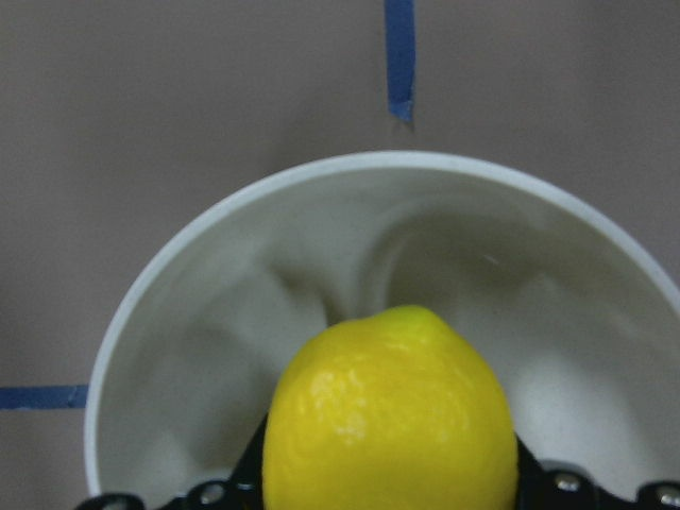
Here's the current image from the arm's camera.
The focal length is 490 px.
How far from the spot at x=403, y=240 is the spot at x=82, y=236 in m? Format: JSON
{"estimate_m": 0.121}
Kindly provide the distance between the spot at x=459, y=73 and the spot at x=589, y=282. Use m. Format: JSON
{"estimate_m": 0.084}
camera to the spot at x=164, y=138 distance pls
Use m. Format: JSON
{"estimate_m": 0.179}
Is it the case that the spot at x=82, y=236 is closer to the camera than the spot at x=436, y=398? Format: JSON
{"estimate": false}
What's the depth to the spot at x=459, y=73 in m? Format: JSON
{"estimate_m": 0.168}
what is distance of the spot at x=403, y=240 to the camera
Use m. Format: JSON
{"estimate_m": 0.178}
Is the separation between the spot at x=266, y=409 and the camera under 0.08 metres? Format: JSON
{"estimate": false}
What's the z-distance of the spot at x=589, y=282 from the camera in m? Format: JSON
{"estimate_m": 0.171}
